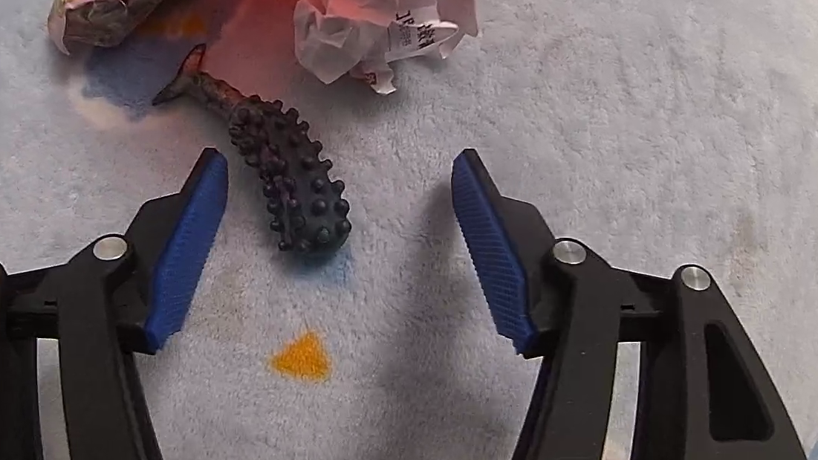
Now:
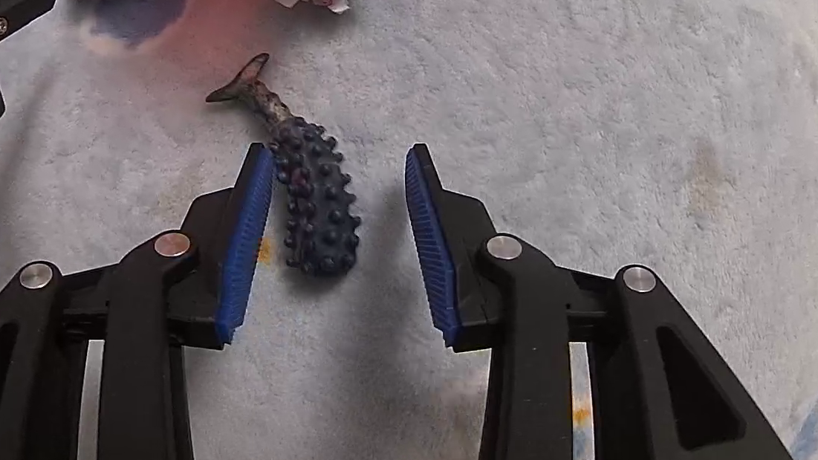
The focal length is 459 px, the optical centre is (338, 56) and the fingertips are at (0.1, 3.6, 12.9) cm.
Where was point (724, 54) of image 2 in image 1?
[758, 121]
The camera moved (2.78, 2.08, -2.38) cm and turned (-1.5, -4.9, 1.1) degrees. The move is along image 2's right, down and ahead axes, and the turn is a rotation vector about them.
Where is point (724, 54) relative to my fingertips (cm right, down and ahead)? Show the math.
Match in image 1: (758, 121)
Lens distortion: too large to triangulate
Depth: about 13.4 cm
Right of the camera: about 15.4 cm
Down from the camera: about -0.1 cm
Offset = (right, down, depth) - fingertips = (15.4, -0.1, 13.4) - (0.1, 3.6, 12.9) = (15.3, -3.7, 0.5) cm
Would closing now pinch that exact spot? no
